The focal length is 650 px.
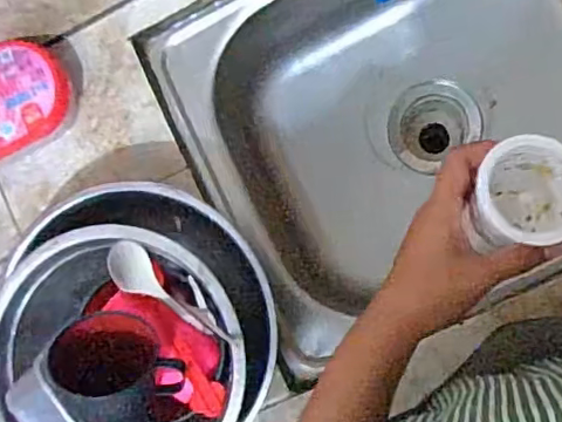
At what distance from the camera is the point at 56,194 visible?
2.312 feet

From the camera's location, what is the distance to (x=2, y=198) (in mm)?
719

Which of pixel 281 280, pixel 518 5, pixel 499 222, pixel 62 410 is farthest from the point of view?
pixel 518 5

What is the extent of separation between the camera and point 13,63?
2.167ft

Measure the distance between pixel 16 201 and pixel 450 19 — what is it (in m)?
0.524

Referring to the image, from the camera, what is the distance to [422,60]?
0.777 m

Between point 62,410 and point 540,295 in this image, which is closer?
point 62,410

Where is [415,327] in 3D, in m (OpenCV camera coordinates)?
(0.090, 0.078, 0.425)

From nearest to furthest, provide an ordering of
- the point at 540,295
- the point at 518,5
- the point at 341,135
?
the point at 540,295, the point at 518,5, the point at 341,135

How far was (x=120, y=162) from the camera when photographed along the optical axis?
2.278 feet

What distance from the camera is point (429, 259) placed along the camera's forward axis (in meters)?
0.431

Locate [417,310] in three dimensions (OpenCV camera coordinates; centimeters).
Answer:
(9.2, 6.6, 42.6)

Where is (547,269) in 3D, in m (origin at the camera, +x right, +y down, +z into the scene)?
(0.241, 0.052, 0.566)

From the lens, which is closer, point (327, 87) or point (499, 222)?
point (499, 222)

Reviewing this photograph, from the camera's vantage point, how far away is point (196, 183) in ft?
2.231

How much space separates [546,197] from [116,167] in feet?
1.417

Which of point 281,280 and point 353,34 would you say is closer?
point 281,280

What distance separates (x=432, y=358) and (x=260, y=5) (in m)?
0.396

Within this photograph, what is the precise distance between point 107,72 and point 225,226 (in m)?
0.237

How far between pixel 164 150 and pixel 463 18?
0.376 meters

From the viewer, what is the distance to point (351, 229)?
32.10 inches

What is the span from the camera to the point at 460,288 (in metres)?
0.424

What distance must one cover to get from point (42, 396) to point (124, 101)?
324 millimetres
